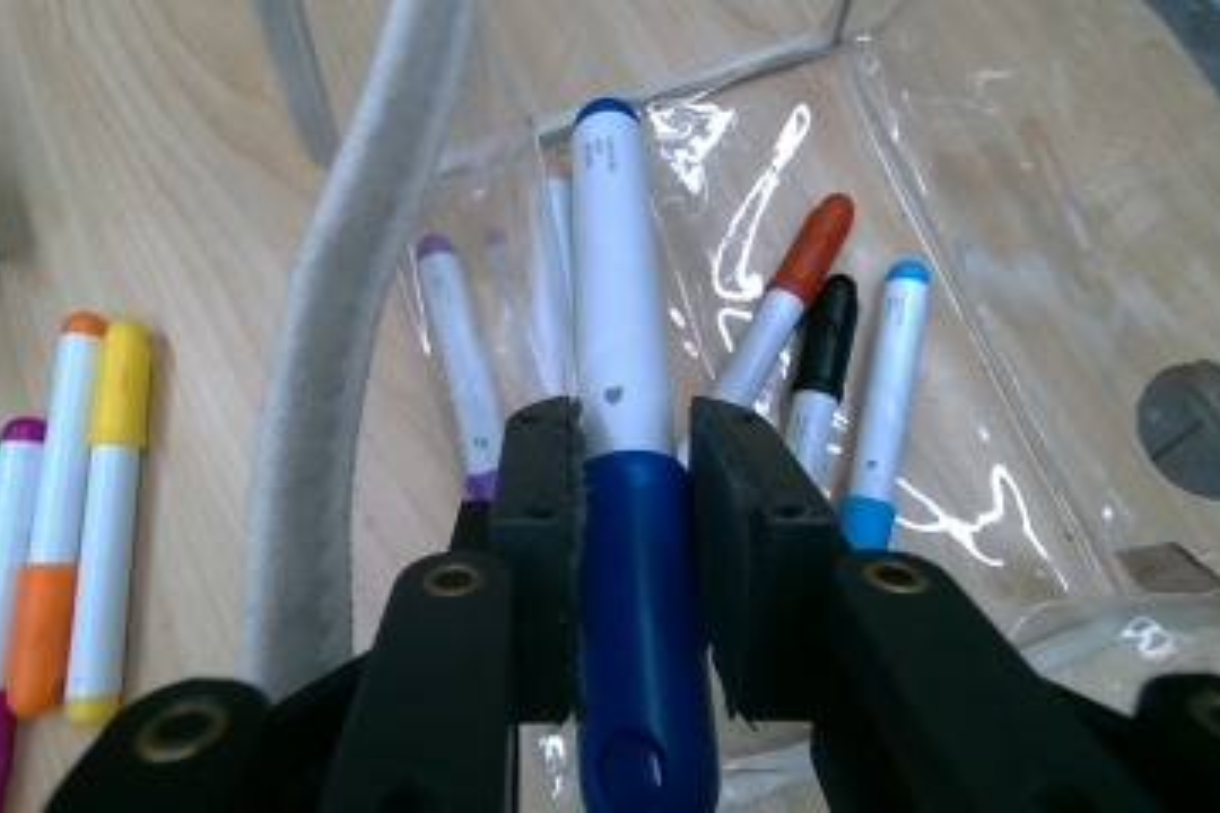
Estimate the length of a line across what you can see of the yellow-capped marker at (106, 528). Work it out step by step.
Physical size ≈ 13.3 cm
Edges: (88, 724), (127, 319)
Size in the image = √((127 - 88)² + (724 - 319)²) = 407 px
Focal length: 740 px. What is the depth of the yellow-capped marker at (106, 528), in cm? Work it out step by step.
Distance = focal length × physical size / size in the image = 740 × 13.3 / 407 = 24.2 cm
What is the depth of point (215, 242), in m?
0.280
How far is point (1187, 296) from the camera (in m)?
0.268
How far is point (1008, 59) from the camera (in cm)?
29.3
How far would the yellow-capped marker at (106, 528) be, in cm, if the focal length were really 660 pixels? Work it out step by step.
Distance = focal length × physical size / size in the image = 660 × 13.3 / 407 = 21.6 cm
